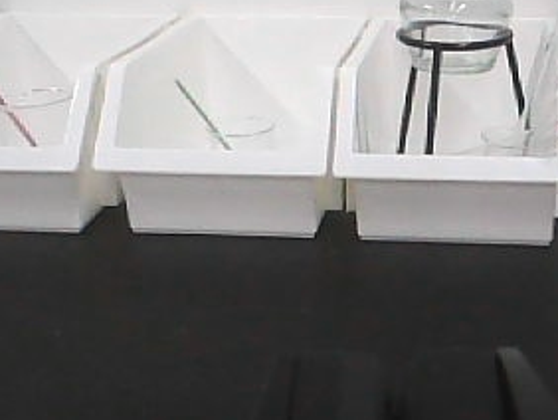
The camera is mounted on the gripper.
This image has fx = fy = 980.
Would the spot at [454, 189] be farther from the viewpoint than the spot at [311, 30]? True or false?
false
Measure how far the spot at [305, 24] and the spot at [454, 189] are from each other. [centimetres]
25.6
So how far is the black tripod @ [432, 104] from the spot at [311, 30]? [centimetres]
21.2
